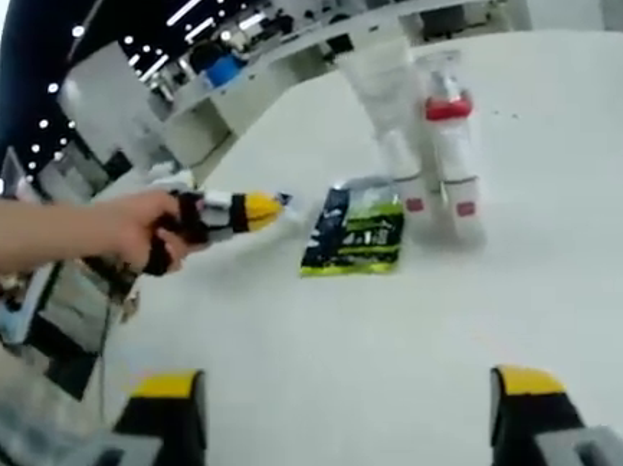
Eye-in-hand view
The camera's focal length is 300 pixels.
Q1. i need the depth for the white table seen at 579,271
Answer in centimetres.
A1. Somewhere near 17cm.

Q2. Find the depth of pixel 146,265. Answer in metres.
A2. Around 0.31m.

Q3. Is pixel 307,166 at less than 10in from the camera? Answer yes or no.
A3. no

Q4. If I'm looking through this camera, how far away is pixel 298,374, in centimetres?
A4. Close to 25cm.

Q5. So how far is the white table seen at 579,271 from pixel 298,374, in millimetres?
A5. I'd say 263mm.

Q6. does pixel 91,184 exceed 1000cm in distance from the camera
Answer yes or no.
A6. no

